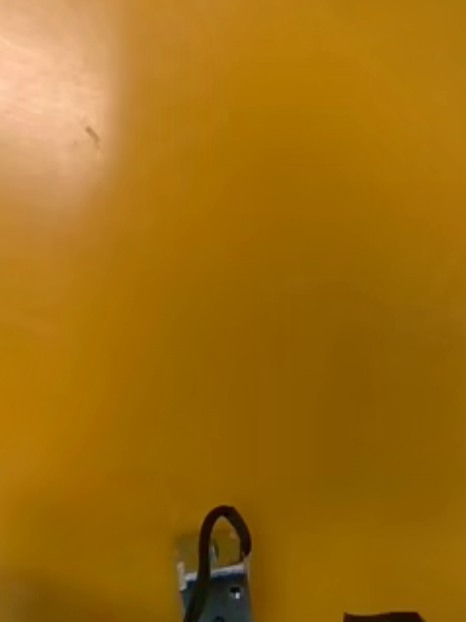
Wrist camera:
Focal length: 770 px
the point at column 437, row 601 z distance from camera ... 13 centimetres
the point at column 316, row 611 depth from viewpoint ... 13 centimetres
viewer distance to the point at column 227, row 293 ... 12 centimetres
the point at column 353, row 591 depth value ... 13 centimetres
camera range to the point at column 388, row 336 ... 12 centimetres
